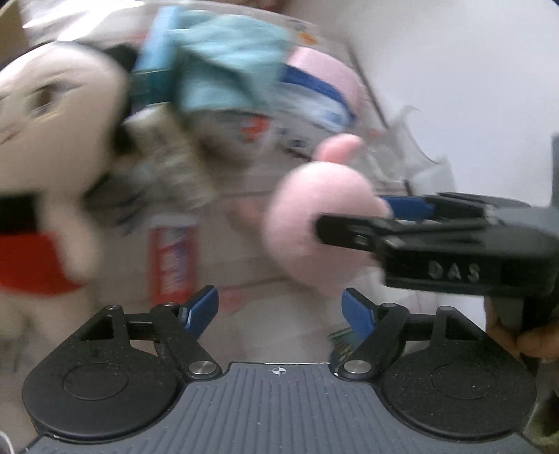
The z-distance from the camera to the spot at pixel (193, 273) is 7.1 inches.
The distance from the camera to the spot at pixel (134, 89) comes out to 5.2 inches.
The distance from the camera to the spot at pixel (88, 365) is 2.0 inches.
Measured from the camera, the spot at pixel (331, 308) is 8.6 inches away.
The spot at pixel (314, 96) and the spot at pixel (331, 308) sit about 7.6 inches from each other.
